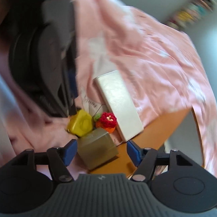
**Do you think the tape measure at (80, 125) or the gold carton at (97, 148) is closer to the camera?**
The gold carton.

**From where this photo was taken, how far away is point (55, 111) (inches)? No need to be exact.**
Roughly 4 inches.

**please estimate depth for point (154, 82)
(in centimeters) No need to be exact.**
Roughly 36 centimeters.

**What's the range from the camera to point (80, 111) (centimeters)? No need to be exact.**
Roughly 25 centimeters.

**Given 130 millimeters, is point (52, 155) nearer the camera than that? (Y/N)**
Y.

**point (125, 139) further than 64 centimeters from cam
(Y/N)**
N.

